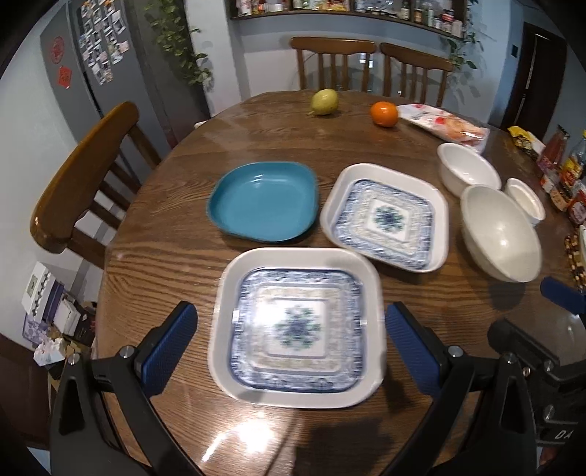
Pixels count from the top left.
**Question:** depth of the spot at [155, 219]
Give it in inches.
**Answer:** 11 in

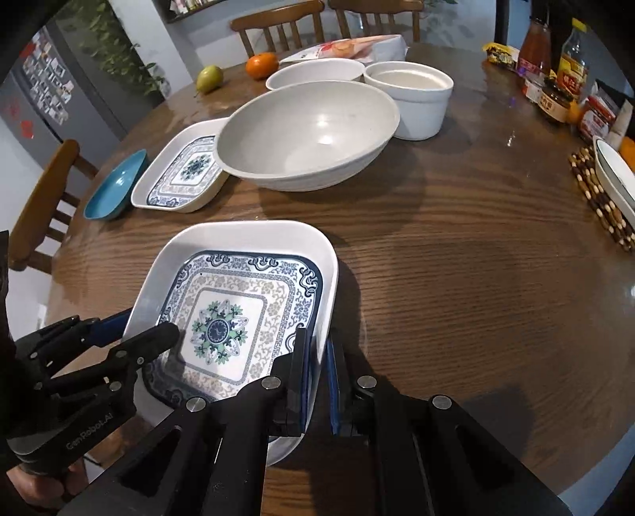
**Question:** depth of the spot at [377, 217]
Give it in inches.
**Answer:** 8 in

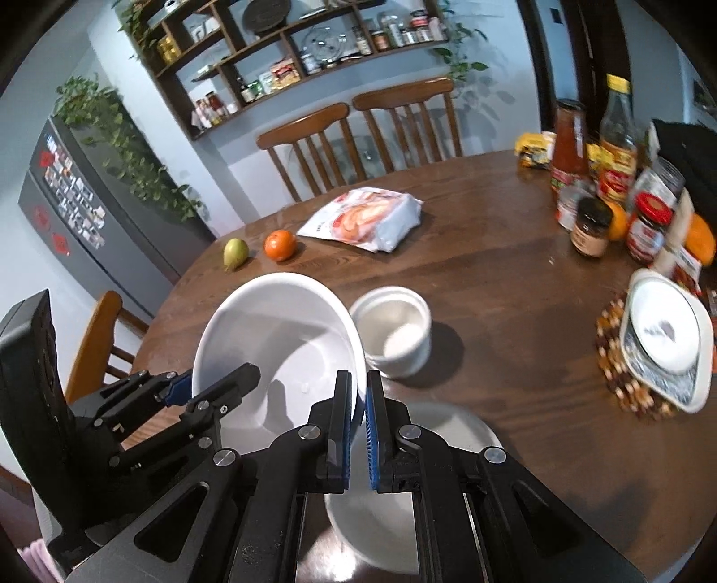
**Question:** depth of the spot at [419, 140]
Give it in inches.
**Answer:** 41 in

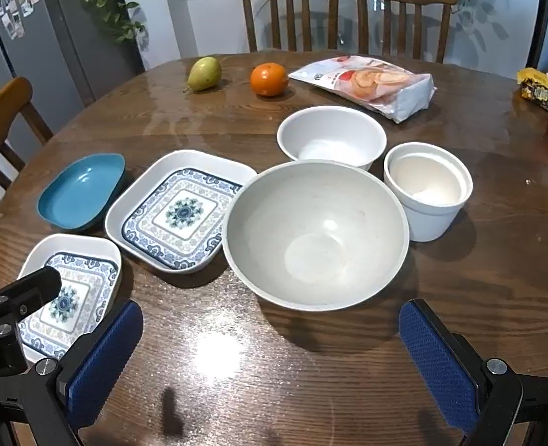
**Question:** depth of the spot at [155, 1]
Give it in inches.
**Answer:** 41 in

